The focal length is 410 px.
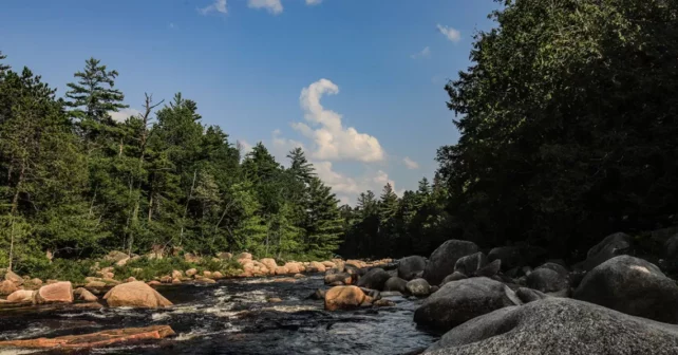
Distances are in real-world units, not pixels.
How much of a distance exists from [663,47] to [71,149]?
28798mm

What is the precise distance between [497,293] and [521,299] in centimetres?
96

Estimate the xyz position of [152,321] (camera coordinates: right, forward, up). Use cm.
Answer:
(-531, 1163, -411)

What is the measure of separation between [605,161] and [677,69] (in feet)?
13.1

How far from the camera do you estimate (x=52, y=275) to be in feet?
66.3

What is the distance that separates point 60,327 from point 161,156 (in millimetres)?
27058

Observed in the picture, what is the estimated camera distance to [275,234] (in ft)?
168

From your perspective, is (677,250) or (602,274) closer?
(602,274)

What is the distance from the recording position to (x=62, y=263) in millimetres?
21578

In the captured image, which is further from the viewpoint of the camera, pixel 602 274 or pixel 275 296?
pixel 275 296

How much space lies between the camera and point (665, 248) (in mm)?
13008

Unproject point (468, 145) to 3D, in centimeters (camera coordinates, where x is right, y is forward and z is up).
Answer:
(916, 2888, 228)

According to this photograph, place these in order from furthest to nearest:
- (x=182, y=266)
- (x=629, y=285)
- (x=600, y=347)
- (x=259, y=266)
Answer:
(x=259, y=266) > (x=182, y=266) > (x=629, y=285) > (x=600, y=347)

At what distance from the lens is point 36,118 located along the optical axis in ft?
69.2

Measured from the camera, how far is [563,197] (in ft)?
53.9

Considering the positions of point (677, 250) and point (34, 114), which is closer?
point (677, 250)

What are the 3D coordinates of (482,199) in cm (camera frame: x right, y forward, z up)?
(913, 2603, -138)

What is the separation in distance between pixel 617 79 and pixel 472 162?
1007 cm

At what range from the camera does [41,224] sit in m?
22.2

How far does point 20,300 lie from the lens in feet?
49.7

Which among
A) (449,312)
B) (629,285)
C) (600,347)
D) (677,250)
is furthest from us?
(677,250)

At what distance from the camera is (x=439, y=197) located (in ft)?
203

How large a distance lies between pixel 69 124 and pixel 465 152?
37.1 m
